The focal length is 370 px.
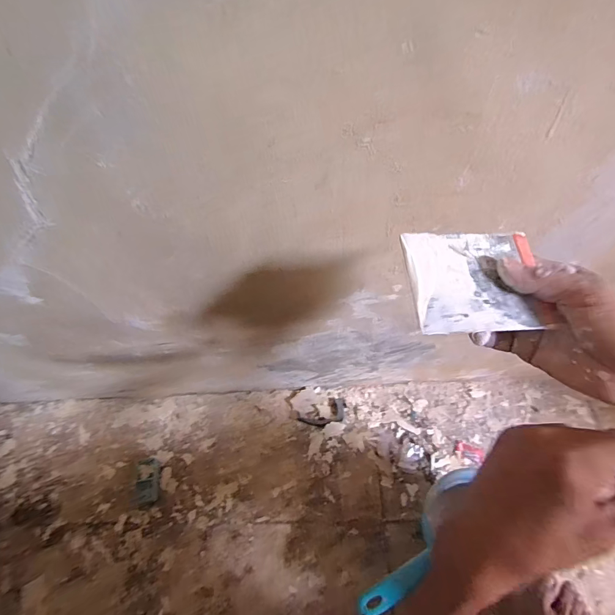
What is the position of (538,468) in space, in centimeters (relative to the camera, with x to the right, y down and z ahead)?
(12.8, 8.9, 20.5)

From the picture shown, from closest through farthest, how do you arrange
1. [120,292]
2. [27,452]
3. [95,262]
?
[95,262] → [120,292] → [27,452]

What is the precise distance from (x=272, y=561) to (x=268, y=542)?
0.027 metres

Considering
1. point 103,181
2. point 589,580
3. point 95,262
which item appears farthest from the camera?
point 589,580

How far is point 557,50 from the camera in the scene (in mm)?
241

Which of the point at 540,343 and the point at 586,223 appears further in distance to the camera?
the point at 586,223

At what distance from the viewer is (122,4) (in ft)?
0.709

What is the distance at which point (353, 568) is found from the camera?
23.32 inches

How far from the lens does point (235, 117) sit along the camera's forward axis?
10.74 inches

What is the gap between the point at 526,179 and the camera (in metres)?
0.329

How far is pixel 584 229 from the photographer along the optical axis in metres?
0.377

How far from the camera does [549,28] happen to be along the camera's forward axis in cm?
23.1

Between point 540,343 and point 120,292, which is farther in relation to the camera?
point 120,292

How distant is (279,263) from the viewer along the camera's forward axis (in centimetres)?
41.4

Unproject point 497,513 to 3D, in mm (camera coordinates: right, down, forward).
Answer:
(113, 123, 221)

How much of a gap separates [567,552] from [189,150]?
35.8cm

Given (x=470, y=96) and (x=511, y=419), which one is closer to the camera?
(x=470, y=96)

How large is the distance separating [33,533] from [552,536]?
82.2 centimetres

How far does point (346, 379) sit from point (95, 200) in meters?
0.502

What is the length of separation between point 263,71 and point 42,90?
0.502ft

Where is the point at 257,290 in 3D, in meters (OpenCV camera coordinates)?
(-0.061, -0.021, 0.453)

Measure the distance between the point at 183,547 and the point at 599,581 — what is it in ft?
2.128

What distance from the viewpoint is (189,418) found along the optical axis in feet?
2.437
